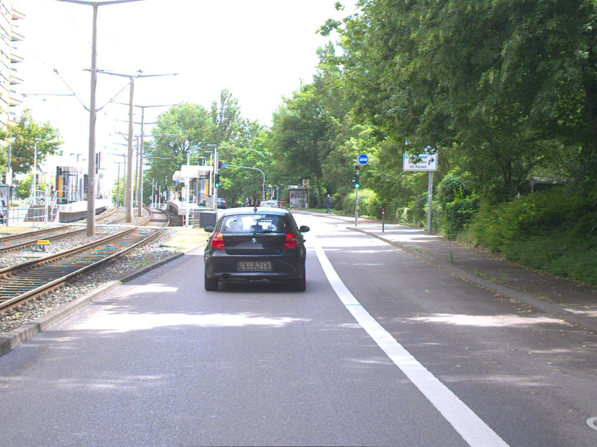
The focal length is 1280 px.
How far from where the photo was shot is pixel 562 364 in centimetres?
1232

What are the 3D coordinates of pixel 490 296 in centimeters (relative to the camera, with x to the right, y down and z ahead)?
(316, 119, 2106)

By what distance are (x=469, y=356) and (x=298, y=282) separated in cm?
833

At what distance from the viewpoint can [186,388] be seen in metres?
10.4

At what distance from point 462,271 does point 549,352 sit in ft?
48.3

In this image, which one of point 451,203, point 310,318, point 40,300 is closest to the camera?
point 310,318

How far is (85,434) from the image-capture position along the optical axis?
8.38 metres

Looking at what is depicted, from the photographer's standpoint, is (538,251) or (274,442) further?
(538,251)

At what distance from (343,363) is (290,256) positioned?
823 cm

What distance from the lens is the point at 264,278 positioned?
2036 cm

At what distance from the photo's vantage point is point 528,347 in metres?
13.7

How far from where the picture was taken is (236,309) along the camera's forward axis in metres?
17.9

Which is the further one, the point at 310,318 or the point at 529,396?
the point at 310,318

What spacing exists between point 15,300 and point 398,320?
6697 millimetres

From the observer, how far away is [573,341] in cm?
1455

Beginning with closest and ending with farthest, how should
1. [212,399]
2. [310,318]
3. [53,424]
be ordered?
[53,424]
[212,399]
[310,318]

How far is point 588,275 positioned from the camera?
22.6 meters

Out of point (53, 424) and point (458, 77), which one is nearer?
point (53, 424)

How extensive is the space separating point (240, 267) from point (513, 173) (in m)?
18.9

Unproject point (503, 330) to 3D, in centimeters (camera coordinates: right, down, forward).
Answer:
(248, 129, 1556)

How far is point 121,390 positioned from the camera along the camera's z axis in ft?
33.8

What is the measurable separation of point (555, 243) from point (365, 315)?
1215 cm

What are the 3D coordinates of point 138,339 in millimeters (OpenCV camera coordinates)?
(-1760, 1267, 14050)
